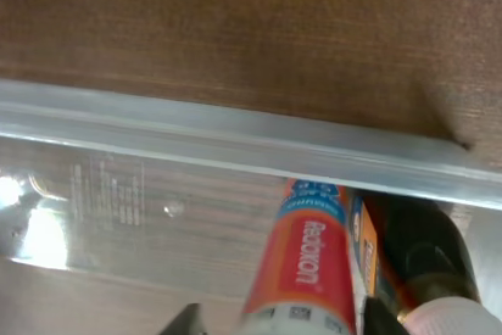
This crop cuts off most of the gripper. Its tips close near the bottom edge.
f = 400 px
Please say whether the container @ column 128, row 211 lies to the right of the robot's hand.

No

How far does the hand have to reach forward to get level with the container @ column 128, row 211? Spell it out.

Thirteen centimetres

